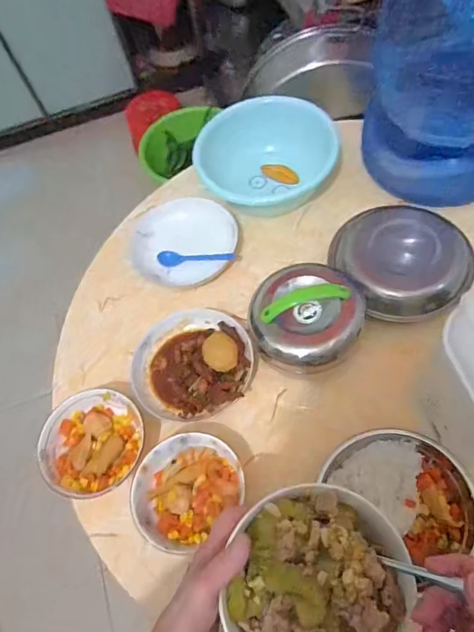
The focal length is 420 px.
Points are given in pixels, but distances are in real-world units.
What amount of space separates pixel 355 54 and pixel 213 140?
1.031ft

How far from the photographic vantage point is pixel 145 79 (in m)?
2.331

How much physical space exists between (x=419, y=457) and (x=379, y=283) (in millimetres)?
262

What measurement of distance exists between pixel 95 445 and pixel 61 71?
2.262 meters

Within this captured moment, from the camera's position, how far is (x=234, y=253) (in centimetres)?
71.4

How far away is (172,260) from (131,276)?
0.074 meters

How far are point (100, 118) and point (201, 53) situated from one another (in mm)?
577

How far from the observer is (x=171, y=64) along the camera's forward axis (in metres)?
2.297

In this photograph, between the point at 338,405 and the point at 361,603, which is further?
the point at 338,405

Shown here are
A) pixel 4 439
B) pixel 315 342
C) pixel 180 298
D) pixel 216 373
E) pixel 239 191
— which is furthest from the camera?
pixel 4 439

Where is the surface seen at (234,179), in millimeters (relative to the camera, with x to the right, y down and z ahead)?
(-3, -239, 807)

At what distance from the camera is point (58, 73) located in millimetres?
2277

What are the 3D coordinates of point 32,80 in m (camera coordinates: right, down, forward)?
(-0.975, -1.107, 2.284)

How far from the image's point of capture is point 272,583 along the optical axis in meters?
0.301

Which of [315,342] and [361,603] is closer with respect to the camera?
[361,603]

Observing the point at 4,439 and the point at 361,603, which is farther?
the point at 4,439

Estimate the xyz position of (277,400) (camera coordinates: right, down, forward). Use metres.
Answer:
(0.057, 0.120, 0.578)

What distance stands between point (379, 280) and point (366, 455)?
267mm

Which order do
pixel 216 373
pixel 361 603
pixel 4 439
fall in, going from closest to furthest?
pixel 361 603, pixel 216 373, pixel 4 439

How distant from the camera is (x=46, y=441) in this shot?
0.570m

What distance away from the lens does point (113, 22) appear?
216.2 cm

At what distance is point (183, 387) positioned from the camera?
1.938ft

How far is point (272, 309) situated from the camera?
52.3 cm
